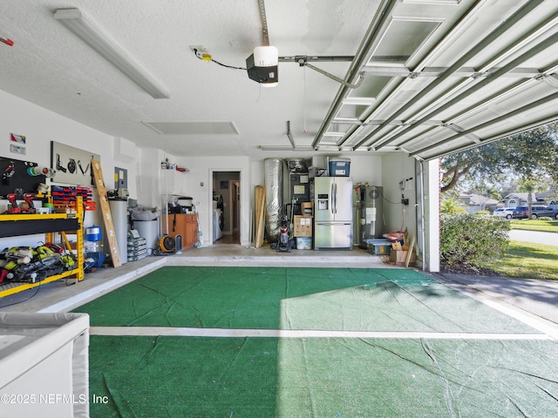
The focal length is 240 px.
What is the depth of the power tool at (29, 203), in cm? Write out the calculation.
Opposite edges: (28, 193), (28, 213)
Physical span across the view ~ 28.7 cm
Span in the image = 213 - 193 = 20 px
Distance from the camera = focal length * physical span / span in the image = 240 * 28.7 / 20 = 344.4 cm
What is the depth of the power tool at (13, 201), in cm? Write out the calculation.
Opposite edges: (13, 192), (13, 213)
Physical span across the view ~ 27.6 cm
Span in the image = 213 - 192 = 21 px
Distance from the camera = focal length * physical span / span in the image = 240 * 27.6 / 21 = 315.4 cm
